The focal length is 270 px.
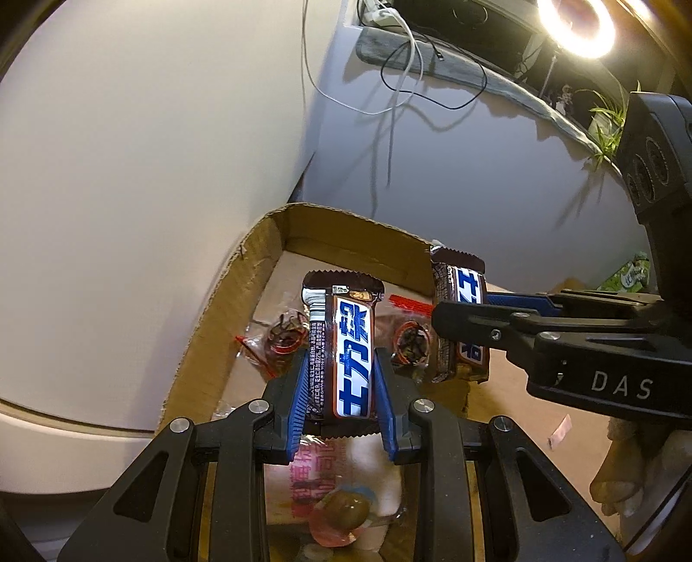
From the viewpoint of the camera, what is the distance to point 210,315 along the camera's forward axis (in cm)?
15.0

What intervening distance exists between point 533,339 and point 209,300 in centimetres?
16.3

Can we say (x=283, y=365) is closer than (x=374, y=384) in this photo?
No

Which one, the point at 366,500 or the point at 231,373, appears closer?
the point at 366,500

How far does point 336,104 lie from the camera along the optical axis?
46.6cm

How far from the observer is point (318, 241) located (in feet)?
0.769

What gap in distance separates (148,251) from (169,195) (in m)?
0.038

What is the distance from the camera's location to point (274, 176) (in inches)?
13.80

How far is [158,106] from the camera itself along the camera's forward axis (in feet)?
0.305

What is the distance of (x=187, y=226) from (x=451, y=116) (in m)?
0.528

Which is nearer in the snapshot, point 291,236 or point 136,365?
point 136,365

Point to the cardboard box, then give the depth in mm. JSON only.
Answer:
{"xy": [259, 276], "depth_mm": 206}

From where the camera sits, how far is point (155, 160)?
112mm

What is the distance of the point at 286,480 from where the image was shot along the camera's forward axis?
0.120m

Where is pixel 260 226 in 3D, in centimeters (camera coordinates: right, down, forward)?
(-6.0, -4.5, 18.9)

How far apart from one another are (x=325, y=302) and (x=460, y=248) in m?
0.726

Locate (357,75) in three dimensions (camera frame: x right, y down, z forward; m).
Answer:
(0.030, -0.418, 0.402)

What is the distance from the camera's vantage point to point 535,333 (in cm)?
7.0
